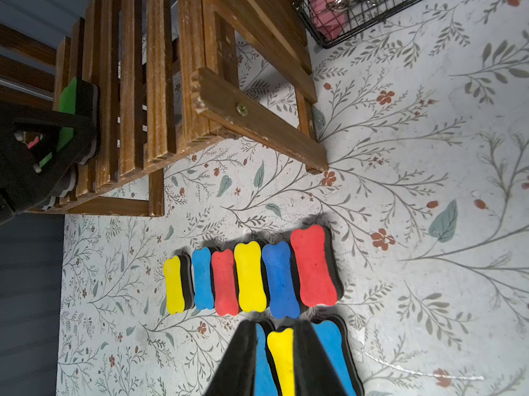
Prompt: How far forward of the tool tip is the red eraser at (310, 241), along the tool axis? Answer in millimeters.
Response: 137 mm more.

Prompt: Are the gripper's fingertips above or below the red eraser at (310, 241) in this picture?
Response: The gripper's fingertips appear below the red eraser at (310, 241) in the picture.

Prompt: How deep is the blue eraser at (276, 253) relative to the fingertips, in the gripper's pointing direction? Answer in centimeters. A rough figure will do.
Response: It's 15 cm.

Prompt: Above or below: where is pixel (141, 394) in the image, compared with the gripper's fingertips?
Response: In the image, pixel (141, 394) is below the gripper's fingertips.

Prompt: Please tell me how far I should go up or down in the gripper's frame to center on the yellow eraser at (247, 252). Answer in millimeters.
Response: The gripper should go 98 mm down.

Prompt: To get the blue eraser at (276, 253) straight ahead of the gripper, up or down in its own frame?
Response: Shift down.

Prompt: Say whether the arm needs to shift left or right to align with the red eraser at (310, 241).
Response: I'm going with right.

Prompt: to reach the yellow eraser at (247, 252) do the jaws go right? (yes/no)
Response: no

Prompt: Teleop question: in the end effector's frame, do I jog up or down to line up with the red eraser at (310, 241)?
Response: Shift down.

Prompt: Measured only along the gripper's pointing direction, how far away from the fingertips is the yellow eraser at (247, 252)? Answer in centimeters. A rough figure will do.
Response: 16 cm from the fingertips.

